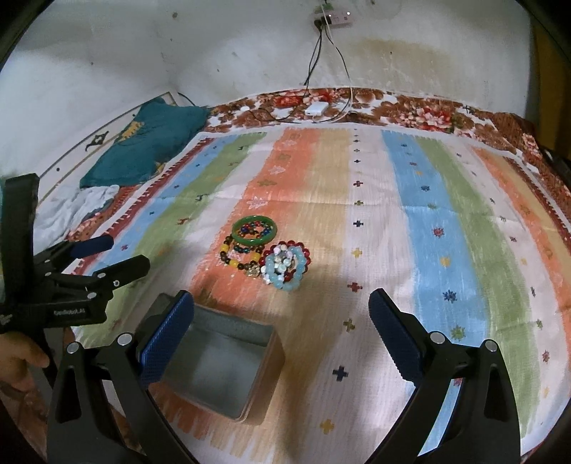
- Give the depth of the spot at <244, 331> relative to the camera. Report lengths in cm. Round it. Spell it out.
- Nineteen centimetres
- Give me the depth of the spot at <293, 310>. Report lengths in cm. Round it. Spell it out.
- Twenty-six centimetres
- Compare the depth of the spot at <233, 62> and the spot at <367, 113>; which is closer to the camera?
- The spot at <367, 113>
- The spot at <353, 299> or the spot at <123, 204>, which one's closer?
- The spot at <353, 299>
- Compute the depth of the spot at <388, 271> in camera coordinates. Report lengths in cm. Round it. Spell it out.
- Twenty-seven centimetres
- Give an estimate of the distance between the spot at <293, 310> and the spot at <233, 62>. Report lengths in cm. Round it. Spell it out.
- One hundred twenty centimetres
